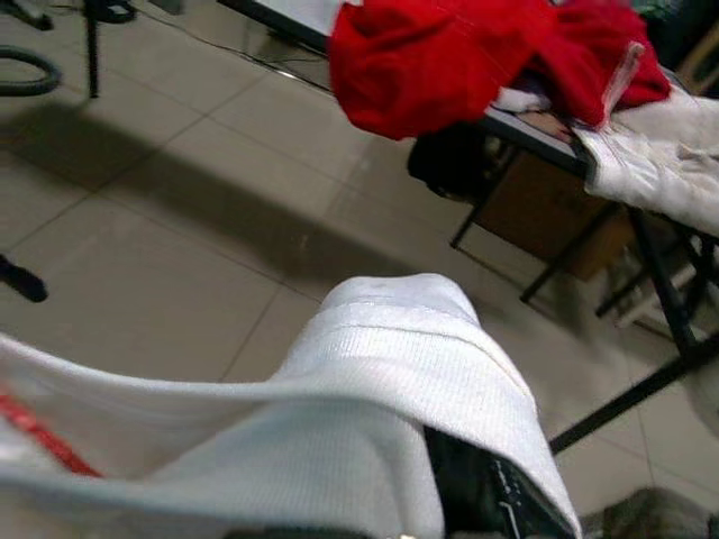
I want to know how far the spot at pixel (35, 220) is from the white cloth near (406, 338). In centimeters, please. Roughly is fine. about 128 centimetres
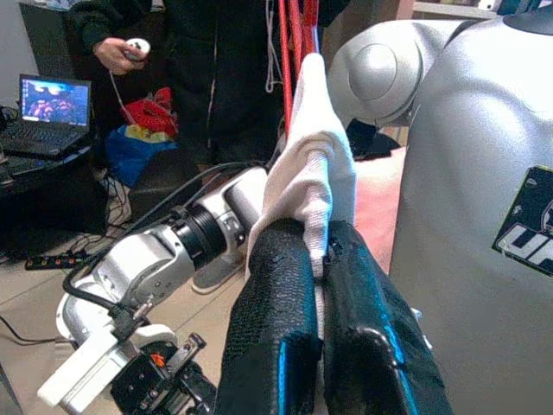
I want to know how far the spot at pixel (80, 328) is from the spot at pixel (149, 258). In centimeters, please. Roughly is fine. about 8 centimetres
